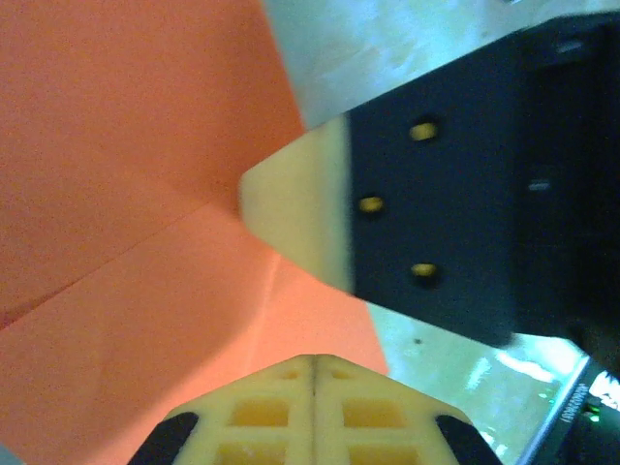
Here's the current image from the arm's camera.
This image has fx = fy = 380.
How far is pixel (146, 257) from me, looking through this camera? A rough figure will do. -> About 4 inches
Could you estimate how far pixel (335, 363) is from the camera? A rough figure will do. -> About 3 inches
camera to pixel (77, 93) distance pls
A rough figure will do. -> About 3 inches
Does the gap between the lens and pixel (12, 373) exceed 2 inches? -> Yes
